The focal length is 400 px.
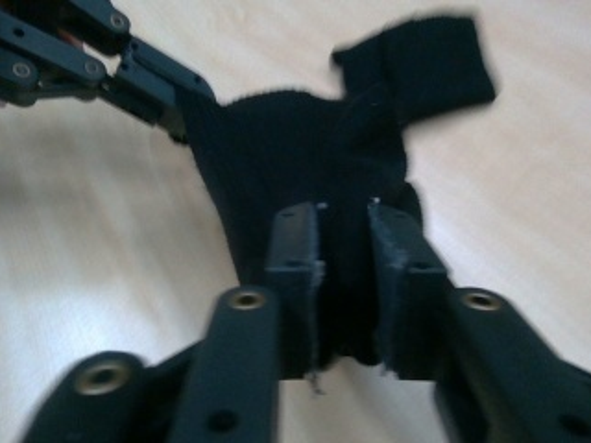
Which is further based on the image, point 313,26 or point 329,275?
point 313,26

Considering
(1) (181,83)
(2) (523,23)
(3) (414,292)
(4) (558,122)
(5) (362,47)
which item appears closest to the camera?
(3) (414,292)

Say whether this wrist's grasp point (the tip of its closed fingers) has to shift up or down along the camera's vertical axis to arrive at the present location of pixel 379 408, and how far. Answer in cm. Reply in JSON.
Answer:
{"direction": "down", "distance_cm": 7.0}

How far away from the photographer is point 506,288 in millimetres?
191

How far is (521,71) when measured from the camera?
0.285 metres

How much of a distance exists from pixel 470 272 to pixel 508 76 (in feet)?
0.550

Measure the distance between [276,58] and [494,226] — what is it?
0.644ft

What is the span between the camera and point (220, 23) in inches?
13.08

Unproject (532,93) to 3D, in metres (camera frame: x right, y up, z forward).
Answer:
(0.163, 0.088, 0.271)

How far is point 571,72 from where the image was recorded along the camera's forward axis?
283 mm

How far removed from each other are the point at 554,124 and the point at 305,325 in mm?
257

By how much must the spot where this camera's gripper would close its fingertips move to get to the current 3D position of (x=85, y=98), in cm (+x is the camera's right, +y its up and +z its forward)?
(-9.4, 5.6, 4.9)

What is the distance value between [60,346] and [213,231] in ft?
0.286

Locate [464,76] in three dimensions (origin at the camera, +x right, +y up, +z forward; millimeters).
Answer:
(108, 93, 254)

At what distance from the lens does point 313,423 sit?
0.528 ft

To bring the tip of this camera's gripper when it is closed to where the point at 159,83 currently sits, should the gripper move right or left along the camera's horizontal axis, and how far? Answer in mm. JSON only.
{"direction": "left", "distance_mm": 67}

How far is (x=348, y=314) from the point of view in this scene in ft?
0.279

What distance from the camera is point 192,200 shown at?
227 mm

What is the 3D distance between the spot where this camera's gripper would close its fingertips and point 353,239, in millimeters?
24

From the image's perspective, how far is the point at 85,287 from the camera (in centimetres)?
19.8

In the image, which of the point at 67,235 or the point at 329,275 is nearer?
the point at 329,275

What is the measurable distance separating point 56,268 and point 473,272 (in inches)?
8.24

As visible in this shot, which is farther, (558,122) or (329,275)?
(558,122)

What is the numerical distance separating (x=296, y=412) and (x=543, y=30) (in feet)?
1.111

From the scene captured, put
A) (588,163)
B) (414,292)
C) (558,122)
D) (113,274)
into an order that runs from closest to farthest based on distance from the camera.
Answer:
(414,292)
(113,274)
(588,163)
(558,122)

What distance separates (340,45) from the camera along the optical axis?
0.309 meters

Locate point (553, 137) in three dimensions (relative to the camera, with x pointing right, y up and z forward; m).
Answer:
(0.161, 0.052, 0.247)
